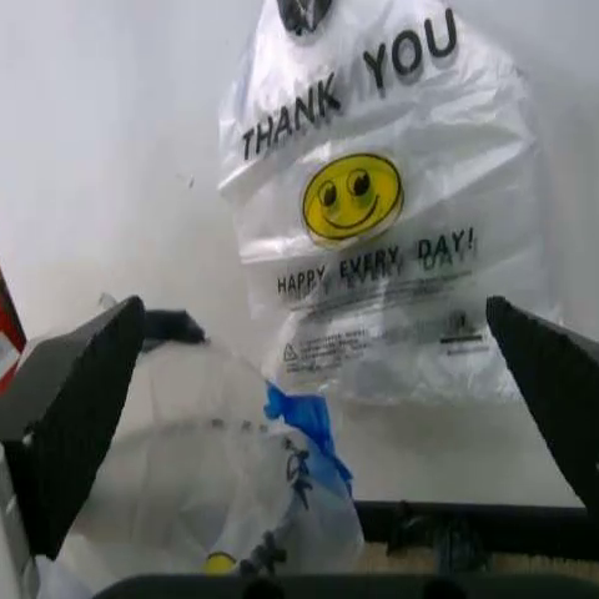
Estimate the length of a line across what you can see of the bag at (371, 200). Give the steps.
Real size ≈ 32.2 cm
Edge pixels: (228, 200), (539, 200)
Size in the image = 539 - 228 = 311 px
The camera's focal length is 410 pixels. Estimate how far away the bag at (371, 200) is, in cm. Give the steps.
Distance from the camera = focal length · real size / size in the image = 410 · 32.2 / 311 = 42.5 cm
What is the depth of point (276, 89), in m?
0.440
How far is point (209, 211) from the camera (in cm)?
56.8
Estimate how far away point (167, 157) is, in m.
0.576
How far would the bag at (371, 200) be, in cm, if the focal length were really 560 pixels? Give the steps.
Distance from the camera = focal length · real size / size in the image = 560 · 32.2 / 311 = 58.0 cm
